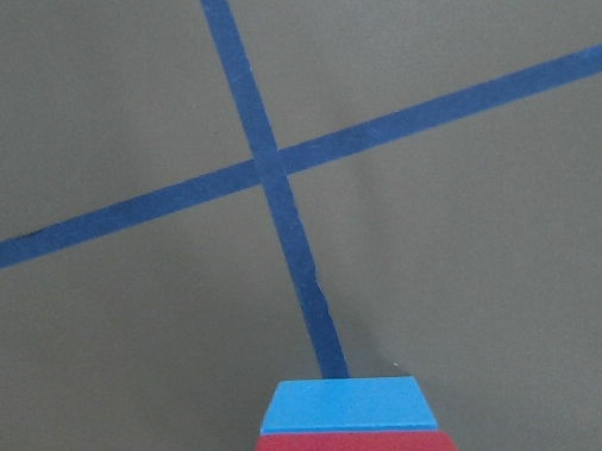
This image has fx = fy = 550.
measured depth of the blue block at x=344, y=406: 17 cm
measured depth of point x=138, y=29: 21 cm
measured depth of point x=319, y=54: 21 cm
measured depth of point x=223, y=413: 21 cm
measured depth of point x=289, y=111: 21 cm
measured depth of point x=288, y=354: 21 cm
